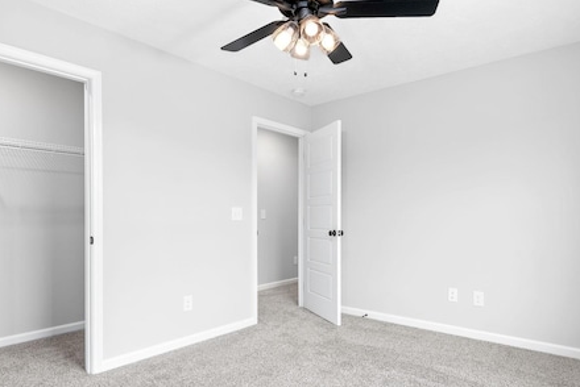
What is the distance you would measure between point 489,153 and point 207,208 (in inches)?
98.9

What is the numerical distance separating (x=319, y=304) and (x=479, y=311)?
1562 mm

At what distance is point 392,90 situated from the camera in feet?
12.8

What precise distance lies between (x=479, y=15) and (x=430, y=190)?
5.11 ft

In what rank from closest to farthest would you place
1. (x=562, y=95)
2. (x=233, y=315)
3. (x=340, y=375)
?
(x=340, y=375) → (x=562, y=95) → (x=233, y=315)

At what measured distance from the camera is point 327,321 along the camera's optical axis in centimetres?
376

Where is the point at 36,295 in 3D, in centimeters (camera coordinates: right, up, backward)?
(-227, -93, -339)

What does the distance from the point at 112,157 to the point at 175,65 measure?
96 cm

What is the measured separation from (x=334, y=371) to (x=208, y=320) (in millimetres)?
1284

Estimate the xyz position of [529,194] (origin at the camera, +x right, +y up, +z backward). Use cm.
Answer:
(195, -1, -302)

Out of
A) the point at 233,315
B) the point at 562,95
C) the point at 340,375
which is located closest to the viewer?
the point at 340,375

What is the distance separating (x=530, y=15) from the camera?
252 centimetres

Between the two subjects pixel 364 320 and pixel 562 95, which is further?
pixel 364 320

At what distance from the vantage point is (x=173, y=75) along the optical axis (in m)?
3.18

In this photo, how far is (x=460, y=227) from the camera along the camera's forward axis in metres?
3.36

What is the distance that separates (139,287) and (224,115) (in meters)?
1.70

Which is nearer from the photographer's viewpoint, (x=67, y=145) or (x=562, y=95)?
(x=562, y=95)

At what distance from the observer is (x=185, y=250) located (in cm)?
318

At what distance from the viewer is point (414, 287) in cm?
362

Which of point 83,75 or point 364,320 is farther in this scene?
point 364,320

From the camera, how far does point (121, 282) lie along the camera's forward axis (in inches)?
109

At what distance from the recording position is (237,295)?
3571mm

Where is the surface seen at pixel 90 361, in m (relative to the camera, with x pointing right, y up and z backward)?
(-1.38, -1.17, -2.57)
